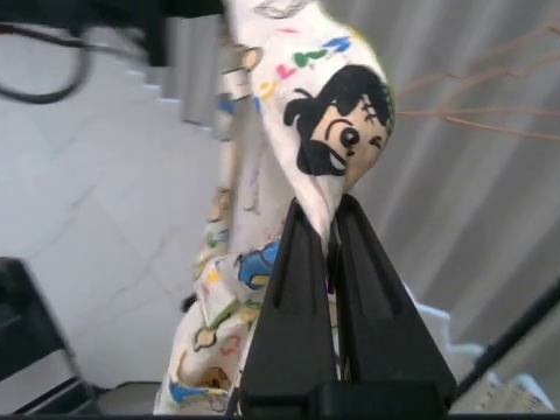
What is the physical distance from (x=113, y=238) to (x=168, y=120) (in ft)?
3.088

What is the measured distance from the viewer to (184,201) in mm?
1693

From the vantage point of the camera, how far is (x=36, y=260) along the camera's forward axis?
133.7 centimetres

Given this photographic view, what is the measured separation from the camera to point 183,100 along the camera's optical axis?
2.155m

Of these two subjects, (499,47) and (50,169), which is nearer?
(499,47)

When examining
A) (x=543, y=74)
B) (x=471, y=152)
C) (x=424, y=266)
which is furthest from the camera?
(x=424, y=266)

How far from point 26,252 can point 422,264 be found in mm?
1441

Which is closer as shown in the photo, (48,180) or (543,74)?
(543,74)

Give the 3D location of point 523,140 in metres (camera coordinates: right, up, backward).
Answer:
(0.693, 0.198, -1.061)

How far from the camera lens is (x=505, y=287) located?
1.179 meters

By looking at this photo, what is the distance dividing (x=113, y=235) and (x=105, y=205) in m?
0.180

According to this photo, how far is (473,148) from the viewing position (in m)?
1.178

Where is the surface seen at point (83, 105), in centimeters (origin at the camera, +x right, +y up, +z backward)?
(-110.7, 58.8, -214.9)

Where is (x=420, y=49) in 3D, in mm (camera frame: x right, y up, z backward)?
(447, 512, -1197)

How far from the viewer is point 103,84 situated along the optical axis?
2365 mm

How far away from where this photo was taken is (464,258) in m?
1.297

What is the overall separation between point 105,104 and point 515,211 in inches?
82.89

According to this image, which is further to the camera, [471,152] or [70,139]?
[70,139]

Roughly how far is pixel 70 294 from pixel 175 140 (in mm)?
1028

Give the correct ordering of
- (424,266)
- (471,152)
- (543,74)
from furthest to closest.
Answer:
(424,266)
(471,152)
(543,74)

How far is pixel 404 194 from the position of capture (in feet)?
4.535

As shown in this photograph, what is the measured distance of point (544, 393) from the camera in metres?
1.227

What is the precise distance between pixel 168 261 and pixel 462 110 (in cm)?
113.5
